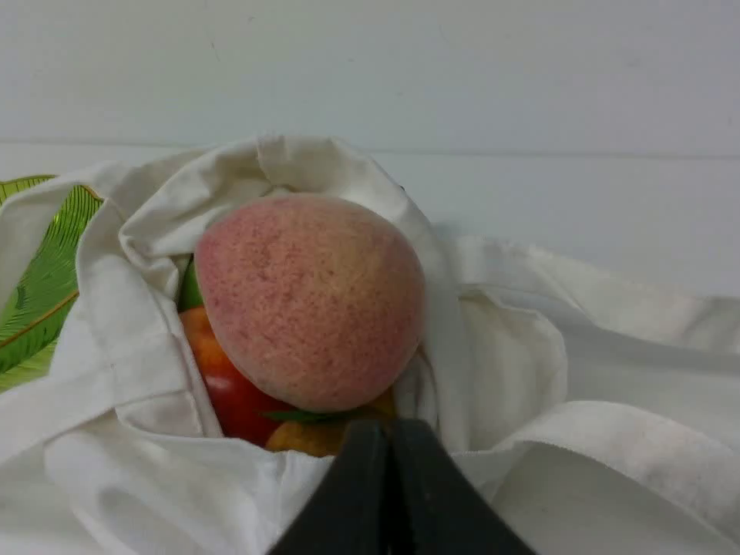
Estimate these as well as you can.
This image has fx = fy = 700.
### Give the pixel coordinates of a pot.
Not in this picture.

### Which of the two, pixel (x=28, y=208) or pixel (x=570, y=237), is further from the camera?
pixel (x=570, y=237)

### How much distance separates the camera from the peach, in meters? Leave out the unit.
0.222

